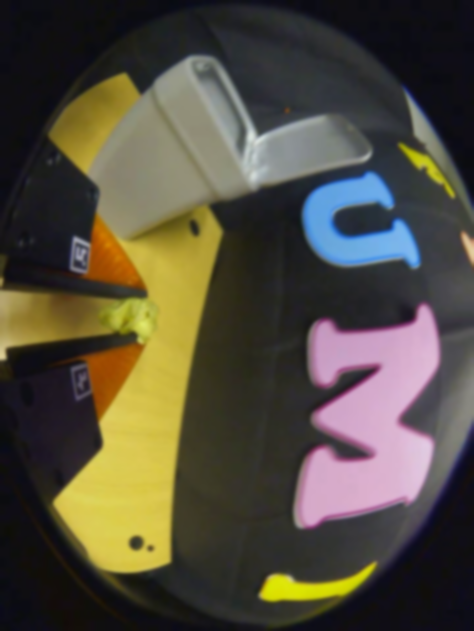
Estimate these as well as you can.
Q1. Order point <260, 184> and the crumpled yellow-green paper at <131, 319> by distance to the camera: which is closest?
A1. Should be the crumpled yellow-green paper at <131, 319>.

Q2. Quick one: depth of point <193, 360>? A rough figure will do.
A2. The camera is 0.47 metres from point <193, 360>.

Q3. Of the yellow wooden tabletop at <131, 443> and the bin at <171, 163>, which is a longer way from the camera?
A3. Farther: the yellow wooden tabletop

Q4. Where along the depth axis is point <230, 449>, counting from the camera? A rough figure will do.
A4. It's roughly 0.32 metres from the lens.

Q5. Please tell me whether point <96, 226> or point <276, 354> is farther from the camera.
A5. Point <276, 354> lies farther out.

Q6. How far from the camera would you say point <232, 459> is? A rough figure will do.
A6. Estimated at 0.31 metres.

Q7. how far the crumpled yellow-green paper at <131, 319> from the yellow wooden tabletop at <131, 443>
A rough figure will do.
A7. Straight line: 0.31 metres.

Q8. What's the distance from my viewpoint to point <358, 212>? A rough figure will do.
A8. Around 0.36 metres.

